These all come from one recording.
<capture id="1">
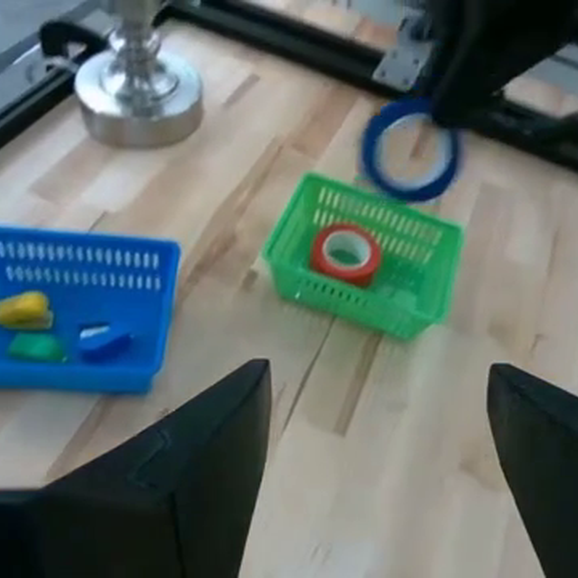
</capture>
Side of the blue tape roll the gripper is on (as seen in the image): left
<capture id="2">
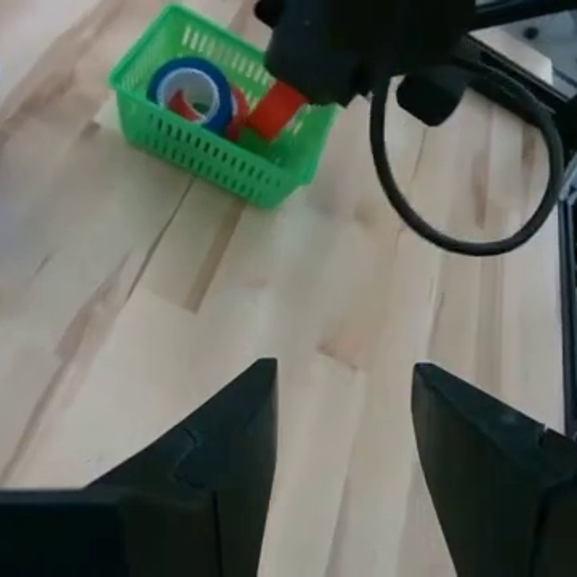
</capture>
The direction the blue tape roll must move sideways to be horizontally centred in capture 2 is right.
